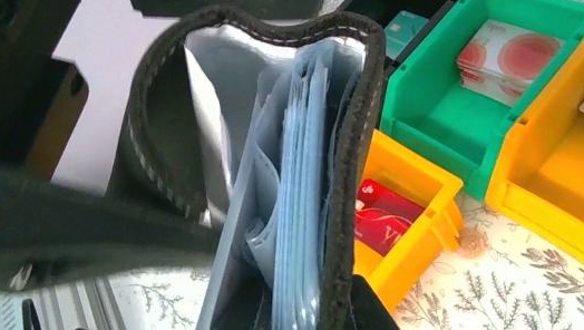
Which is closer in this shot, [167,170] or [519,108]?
[167,170]

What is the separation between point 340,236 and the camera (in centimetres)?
8.1

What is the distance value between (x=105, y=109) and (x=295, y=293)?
62.6 cm

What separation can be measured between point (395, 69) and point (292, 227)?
1.256ft

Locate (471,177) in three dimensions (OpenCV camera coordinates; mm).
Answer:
(150, 10, 397)

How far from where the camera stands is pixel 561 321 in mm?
355

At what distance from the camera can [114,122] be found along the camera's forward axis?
65.9cm

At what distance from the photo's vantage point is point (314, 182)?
3.41 inches

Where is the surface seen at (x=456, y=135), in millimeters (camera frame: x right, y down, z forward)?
(161, -29, 463)

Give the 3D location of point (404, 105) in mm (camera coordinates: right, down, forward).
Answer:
(107, -58, 454)

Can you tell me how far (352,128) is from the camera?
0.090 metres

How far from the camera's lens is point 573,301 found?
35.7 centimetres

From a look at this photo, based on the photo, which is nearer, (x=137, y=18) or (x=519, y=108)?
(x=519, y=108)

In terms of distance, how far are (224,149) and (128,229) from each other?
2.7cm

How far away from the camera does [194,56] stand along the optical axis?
0.378 feet

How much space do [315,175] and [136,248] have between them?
0.047 m

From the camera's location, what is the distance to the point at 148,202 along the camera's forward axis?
0.115 meters

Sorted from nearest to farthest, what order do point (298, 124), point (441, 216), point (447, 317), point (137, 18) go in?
point (298, 124)
point (441, 216)
point (447, 317)
point (137, 18)

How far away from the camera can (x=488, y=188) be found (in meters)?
0.383

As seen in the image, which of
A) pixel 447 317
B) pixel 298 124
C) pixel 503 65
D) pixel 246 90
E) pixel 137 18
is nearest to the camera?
pixel 298 124

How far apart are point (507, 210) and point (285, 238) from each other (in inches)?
13.53

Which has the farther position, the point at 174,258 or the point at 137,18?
the point at 137,18

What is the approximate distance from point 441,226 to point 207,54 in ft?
0.975
